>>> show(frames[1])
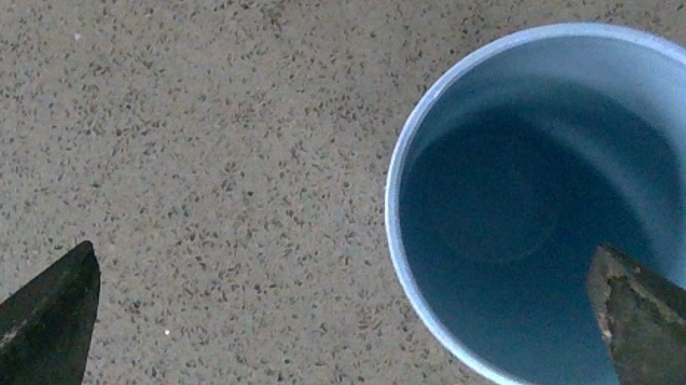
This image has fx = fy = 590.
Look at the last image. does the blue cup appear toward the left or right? Right
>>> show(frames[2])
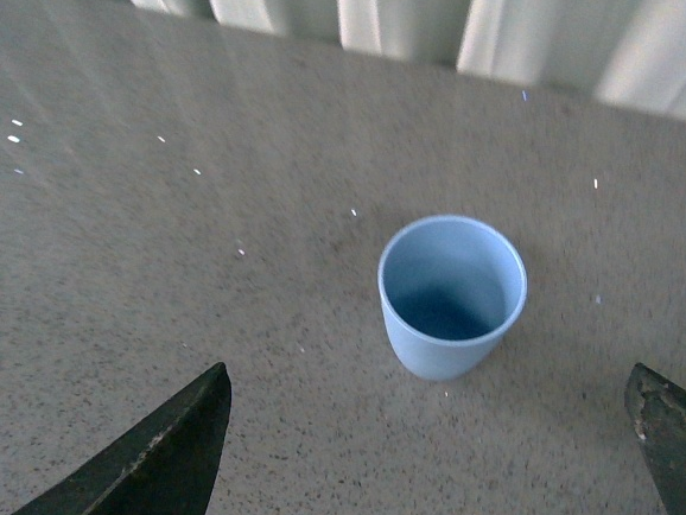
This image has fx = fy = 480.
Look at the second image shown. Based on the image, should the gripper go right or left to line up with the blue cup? Right
